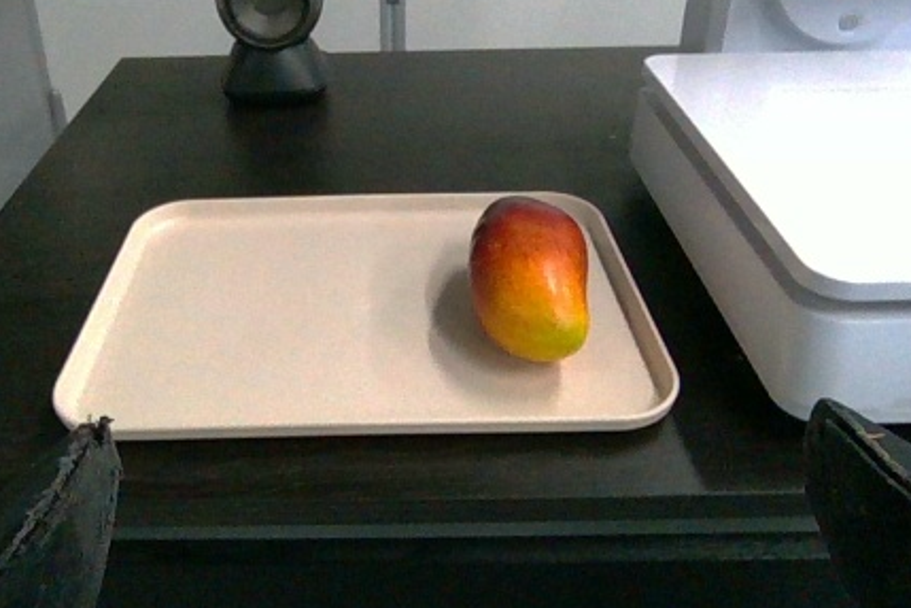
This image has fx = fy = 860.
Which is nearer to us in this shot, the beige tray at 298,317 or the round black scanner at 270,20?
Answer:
The beige tray.
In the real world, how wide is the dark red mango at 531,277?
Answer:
Approx. 58 millimeters.
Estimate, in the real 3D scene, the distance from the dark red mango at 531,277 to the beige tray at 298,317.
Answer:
Approx. 138 millimeters.
